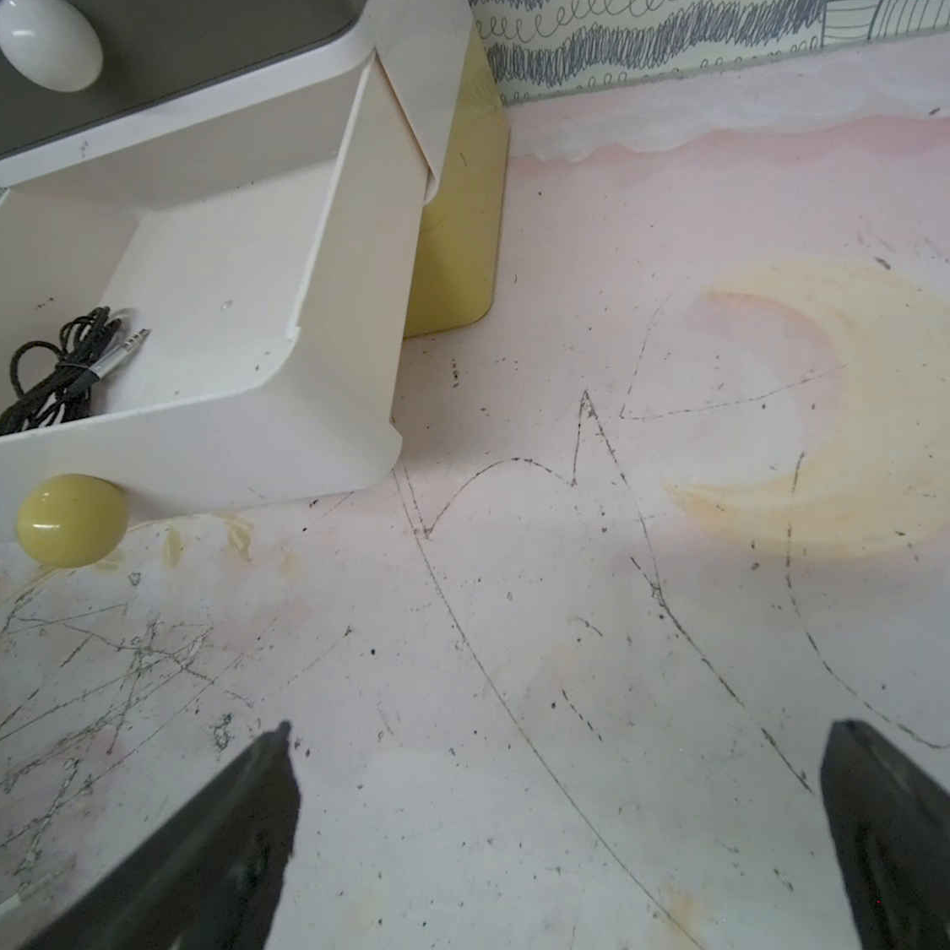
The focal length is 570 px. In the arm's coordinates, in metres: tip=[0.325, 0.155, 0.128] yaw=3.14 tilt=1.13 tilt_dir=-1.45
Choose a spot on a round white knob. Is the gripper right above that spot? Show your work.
Round white knob: at (50, 44)
Where the gripper would land: (649, 825)
Offset right in the picture ~ -0.165 m
Offset up in the picture ~ 0.198 m
Picture right, in the arm's axes = (cos(yaw), sin(yaw)) = (cos(3.14), sin(3.14)) = (-1.000, 0.002)
Picture up, in the arm's axes = (-sin(yaw), cos(yaw)) = (-0.002, -1.000)
Move = offset right * picture right + offset up * picture up = -0.165 * (-1.000, 0.002) + 0.198 * (-0.002, -1.000) = (0.165, -0.198) m
Target = tip + move = (0.325, 0.155) + (0.165, -0.198) = (0.490, -0.043) m
Length of the move = sqrt(0.165**2 + (-0.198)**2) = 0.258 m
Lined up (within 0.02 m)? 0.258 >= 0.02, so no
